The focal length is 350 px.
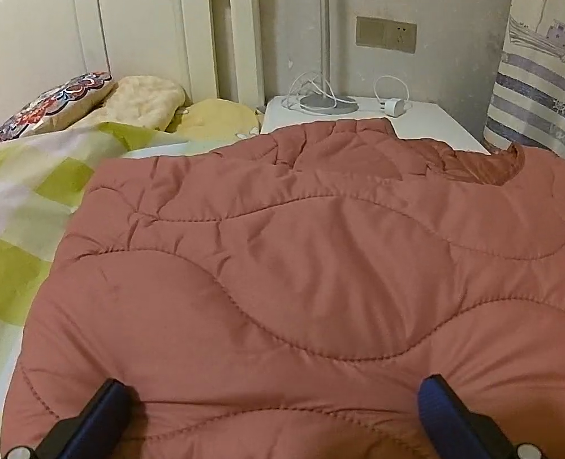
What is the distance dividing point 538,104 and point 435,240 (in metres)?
0.770

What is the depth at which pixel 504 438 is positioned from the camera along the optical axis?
0.202 ft

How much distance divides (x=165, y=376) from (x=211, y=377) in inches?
0.61

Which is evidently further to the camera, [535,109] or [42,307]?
[535,109]

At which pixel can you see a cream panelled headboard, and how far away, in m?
[77, 20], 0.756 m

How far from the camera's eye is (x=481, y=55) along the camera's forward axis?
84.3 cm

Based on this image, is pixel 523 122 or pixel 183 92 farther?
pixel 183 92

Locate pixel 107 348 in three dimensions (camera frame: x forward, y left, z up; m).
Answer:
(0.103, 0.060, -0.039)

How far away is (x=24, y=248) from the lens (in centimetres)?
19.8

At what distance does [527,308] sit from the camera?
10.4 cm

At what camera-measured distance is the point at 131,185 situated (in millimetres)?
176

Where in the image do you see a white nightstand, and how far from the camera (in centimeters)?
(439, 130), 77.0 centimeters

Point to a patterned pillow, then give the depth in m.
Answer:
(60,101), 0.628 m

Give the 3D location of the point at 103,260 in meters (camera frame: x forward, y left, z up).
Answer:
(0.132, 0.074, -0.011)

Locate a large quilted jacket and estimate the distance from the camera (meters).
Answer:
(332,281), 0.118 meters

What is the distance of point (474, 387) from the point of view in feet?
0.306

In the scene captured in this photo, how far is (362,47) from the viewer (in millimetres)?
877

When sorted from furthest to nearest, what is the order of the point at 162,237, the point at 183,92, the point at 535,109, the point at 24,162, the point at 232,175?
the point at 183,92
the point at 535,109
the point at 24,162
the point at 232,175
the point at 162,237

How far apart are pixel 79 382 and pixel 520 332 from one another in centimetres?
15.3

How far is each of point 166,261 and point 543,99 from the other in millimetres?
854

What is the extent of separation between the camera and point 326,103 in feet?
2.813
